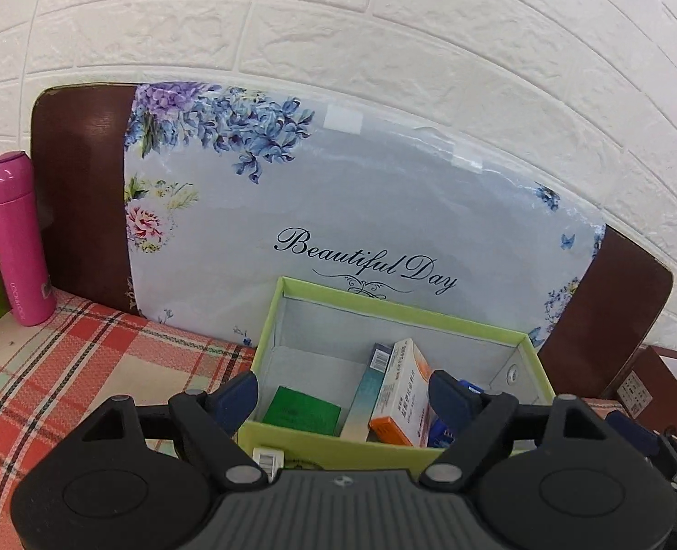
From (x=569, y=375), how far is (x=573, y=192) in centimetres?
26.6

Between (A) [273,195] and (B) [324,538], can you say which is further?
(A) [273,195]

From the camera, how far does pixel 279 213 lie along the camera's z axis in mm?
288

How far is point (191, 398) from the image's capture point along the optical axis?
91mm

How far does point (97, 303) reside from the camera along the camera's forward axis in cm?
34.4

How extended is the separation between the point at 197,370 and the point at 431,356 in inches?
9.78

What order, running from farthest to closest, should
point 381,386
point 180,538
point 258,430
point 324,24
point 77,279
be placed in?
point 77,279 → point 381,386 → point 324,24 → point 258,430 → point 180,538

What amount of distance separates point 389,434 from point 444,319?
13.4 centimetres

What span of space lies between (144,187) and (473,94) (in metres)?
0.31

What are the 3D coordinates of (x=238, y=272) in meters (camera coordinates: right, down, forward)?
(-0.097, -0.003, 0.319)

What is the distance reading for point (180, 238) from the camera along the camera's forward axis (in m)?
0.30

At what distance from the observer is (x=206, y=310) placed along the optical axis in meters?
0.35

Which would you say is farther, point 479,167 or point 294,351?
point 294,351

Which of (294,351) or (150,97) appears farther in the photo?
(294,351)

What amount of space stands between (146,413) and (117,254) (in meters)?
0.30

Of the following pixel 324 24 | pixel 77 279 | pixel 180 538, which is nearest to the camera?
pixel 180 538

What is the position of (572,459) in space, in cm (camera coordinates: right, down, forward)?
(5.1, 3.9, 5.2)

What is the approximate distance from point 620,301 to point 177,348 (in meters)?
0.54

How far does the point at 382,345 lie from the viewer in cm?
34.9

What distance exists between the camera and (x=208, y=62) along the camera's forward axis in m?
0.24

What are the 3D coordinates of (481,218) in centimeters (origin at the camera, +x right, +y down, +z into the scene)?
(12.9, -5.2, 28.5)

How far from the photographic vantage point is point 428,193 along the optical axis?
27.7cm

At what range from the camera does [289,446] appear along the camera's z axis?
0.20 m
